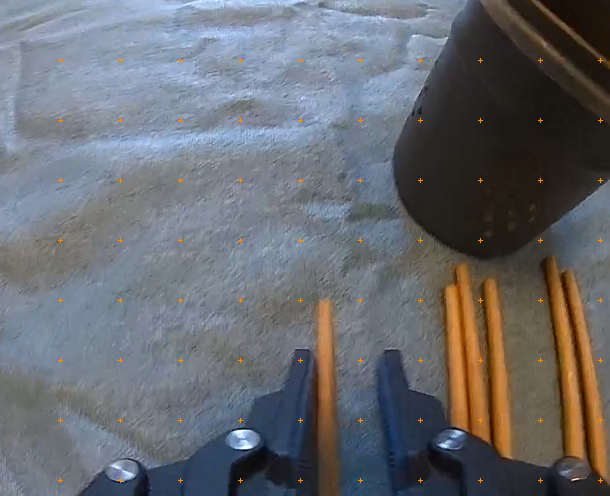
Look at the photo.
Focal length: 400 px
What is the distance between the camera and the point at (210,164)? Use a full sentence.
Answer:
As far as I can tell, the point at (210,164) is 15.9 centimeters from the camera.
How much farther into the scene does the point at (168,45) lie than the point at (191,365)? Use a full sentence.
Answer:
The extra depth of the point at (168,45) over the point at (191,365) is 6.5 centimeters.
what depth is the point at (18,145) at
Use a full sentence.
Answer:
In camera coordinates, the point at (18,145) has a depth of 15.5 centimeters.
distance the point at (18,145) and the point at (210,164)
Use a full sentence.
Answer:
A straight line from the point at (18,145) to the point at (210,164) would be 10.5 centimeters long.
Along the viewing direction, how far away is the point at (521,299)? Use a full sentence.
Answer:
Seen from the camera, the point at (521,299) lies at a depth of 14.7 centimeters.
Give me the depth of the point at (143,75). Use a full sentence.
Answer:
The point at (143,75) lies at roughly 17.9 centimeters from the camera.
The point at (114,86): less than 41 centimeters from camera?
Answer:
yes
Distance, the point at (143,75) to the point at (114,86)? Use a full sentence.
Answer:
Between the point at (143,75) and the point at (114,86), the distance is 1.6 centimeters.
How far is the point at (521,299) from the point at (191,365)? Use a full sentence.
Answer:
The vector from the point at (521,299) to the point at (191,365) has a length of 13.1 centimeters.
